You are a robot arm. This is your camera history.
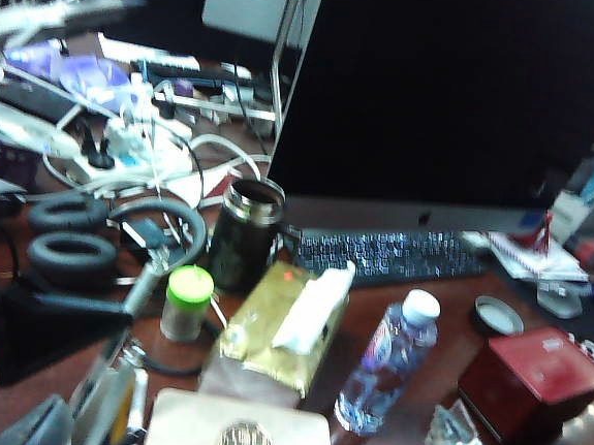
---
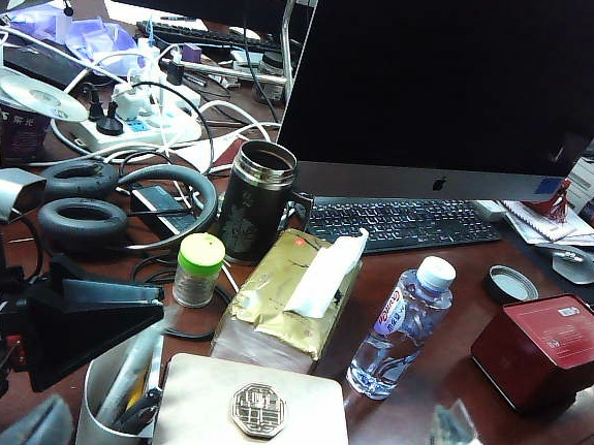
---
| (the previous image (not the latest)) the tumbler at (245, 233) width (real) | 3.1in |
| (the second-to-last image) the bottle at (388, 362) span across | 2.1in |
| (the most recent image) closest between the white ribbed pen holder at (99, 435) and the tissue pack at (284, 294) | the white ribbed pen holder |
